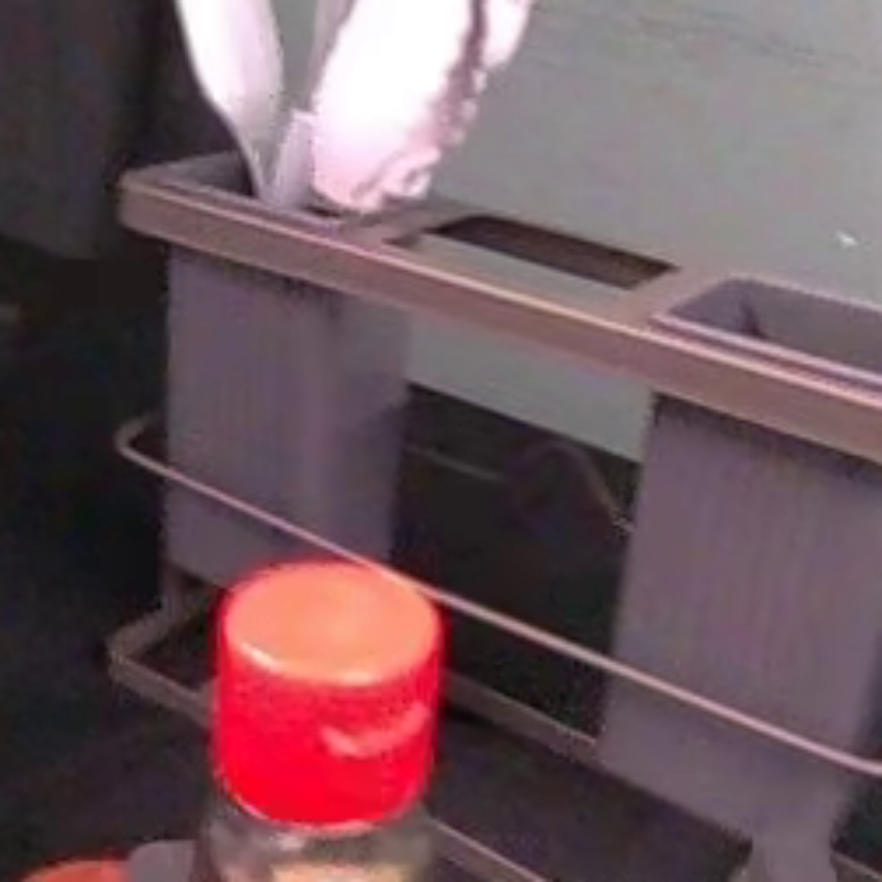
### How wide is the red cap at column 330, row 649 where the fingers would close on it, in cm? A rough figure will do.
Approximately 3 centimeters.

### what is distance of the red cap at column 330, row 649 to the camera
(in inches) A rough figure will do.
About 7 inches from the camera.

